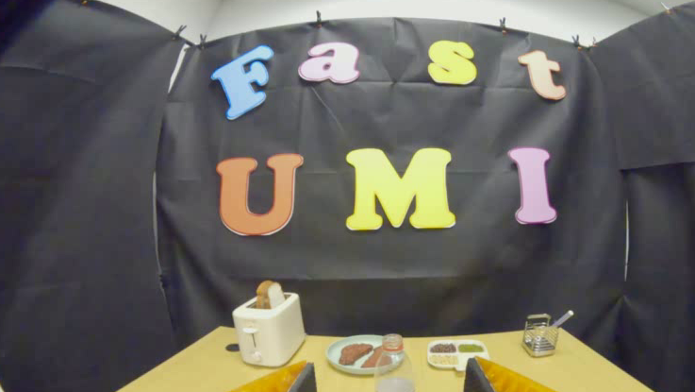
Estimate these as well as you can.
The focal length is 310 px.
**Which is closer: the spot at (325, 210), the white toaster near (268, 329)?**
The white toaster near (268, 329)

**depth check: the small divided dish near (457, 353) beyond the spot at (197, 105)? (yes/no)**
No

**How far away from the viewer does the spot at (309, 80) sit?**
Around 112 centimeters

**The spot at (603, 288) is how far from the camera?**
Around 83 centimeters

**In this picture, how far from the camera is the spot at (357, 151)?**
Around 104 centimeters

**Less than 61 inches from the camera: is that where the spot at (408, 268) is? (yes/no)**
Yes

